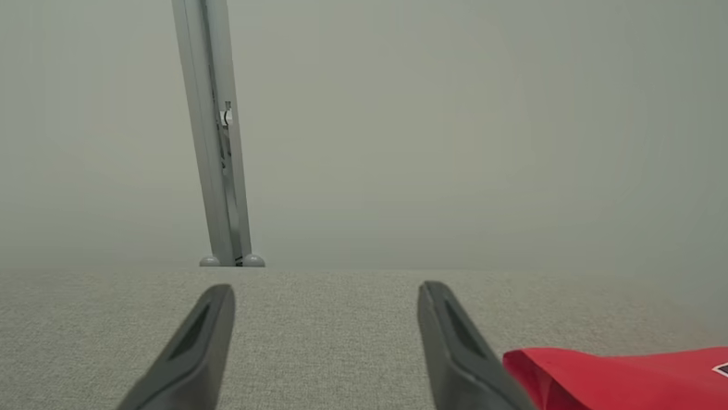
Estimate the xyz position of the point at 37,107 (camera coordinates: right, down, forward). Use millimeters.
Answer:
(-522, -158, 700)

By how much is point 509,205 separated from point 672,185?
23.4 centimetres

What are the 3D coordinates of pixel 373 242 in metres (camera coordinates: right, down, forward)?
(0.014, 0.063, 0.781)

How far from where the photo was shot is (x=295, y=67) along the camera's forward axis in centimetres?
68.9

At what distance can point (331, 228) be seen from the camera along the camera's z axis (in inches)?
30.58

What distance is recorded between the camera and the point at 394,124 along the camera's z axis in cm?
71.1

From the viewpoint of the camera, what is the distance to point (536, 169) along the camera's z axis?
2.385 ft

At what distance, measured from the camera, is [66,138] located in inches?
28.22

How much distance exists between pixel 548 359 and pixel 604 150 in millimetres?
526

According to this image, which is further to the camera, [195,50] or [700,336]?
[195,50]

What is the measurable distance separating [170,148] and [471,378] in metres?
0.735

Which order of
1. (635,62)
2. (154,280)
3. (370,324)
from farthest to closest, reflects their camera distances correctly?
(635,62) → (154,280) → (370,324)

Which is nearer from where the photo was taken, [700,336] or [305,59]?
[700,336]

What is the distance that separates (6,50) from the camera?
0.671 m

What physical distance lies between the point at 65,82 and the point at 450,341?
80.0cm

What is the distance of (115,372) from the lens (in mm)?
305

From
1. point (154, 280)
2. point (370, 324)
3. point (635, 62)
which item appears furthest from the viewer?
point (635, 62)

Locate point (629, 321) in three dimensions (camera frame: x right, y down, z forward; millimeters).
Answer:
(236, 105, 418)

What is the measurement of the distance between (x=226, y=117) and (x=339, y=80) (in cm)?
18.6

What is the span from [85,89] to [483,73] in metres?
0.597

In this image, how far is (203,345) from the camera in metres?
0.079

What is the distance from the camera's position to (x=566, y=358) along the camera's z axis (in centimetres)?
28.2

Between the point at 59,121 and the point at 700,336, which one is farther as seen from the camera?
the point at 59,121
